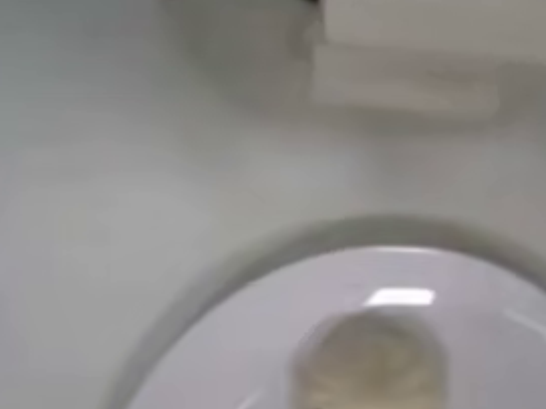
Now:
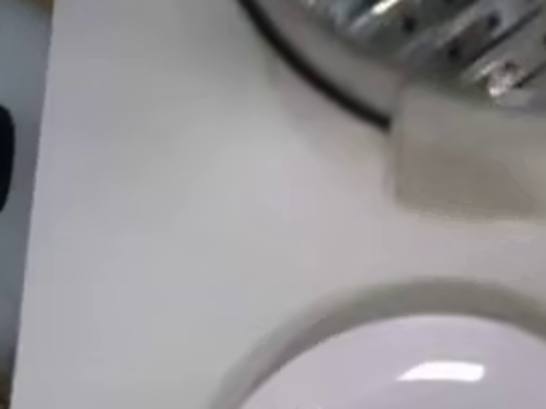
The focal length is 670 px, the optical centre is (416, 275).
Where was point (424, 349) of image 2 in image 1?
[359, 285]
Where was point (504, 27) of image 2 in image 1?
out of view
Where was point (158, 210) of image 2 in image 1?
[36, 155]
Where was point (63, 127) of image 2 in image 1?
out of view
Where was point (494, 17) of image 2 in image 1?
out of view
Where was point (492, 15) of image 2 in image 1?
out of view
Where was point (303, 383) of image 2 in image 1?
[222, 334]
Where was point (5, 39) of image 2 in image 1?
out of view
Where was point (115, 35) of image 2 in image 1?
out of view
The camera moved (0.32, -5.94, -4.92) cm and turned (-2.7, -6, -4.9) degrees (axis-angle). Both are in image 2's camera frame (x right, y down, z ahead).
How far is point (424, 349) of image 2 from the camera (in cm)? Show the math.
Match in image 1: (359, 285)
Lens distortion: small
Corrected for the turn = (359, 285) rotated by (2.7, 6, 4.9) degrees = (430, 252)
Disparity in y = 252 - 349 = -97 px
Pixels from centre = 252 - 275 = -23 px
Depth = (focal length * move down - pixels from centre * move ahead) / disparity = (670 * (-5.94) - (-23) * (-4.92)) / (-97) = (-3979.8 - 113.16) / (-97) = -4092.96 / (-97) = 42.2 cm
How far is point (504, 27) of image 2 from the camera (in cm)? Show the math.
Match in image 1: out of view, so can't triangulate
Depth: about 32.0 cm
